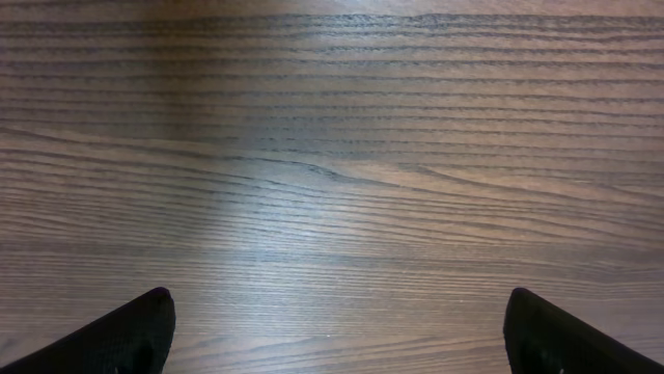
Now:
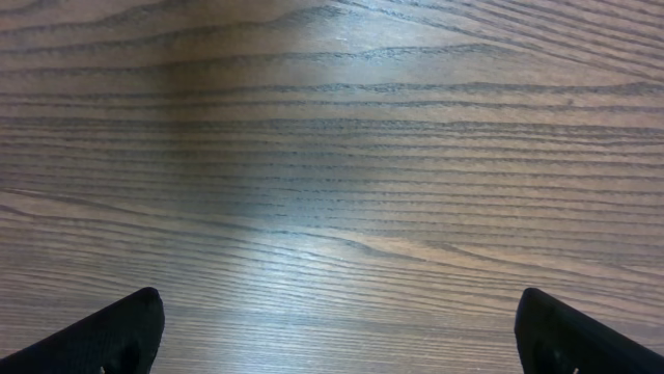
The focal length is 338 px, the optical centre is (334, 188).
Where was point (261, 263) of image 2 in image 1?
[217, 194]
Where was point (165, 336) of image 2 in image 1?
[127, 278]
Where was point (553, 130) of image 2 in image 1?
[541, 23]
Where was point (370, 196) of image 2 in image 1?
[331, 112]
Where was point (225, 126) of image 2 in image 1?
[149, 28]
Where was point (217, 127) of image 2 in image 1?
[140, 29]
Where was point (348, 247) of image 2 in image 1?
[311, 173]
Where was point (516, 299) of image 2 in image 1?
[499, 227]
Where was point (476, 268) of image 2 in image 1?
[455, 193]
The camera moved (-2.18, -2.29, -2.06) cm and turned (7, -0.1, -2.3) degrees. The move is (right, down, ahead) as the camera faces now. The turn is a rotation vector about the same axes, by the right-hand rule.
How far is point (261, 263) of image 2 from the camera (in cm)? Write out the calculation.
In image 1: (217, 194)
Lens distortion: small
With the camera's turn undone = (217, 194) rotated by (-7, 0.1, 2.3) degrees = (216, 231)
Disparity in x = 216 − 261 = -45 px
Pixels from centre = 216 − 334 = -118 px
Depth = (focal length × move right − pixels from centre × move ahead) / disparity = (338 × (-2.18) − (-118) × (-2.06)) / (-45) = (-736.84 − 243.08) / (-45) = -979.92 / (-45) = 21.8 cm
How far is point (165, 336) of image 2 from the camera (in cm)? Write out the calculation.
In image 1: (127, 278)
Lens distortion: small
With the camera's turn undone = (127, 278) rotated by (-7, 0.1, 2.3) degrees = (115, 315)
Disparity in x = 115 − 165 = -50 px
Pixels from centre = 115 − 334 = -219 px
Depth = (focal length × move right − pixels from centre × move ahead) / disparity = (338 × (-2.18) − (-219) × (-2.06)) / (-50) = (-736.84 − 451.14) / (-50) = -1187.98 / (-50) = 23.8 cm
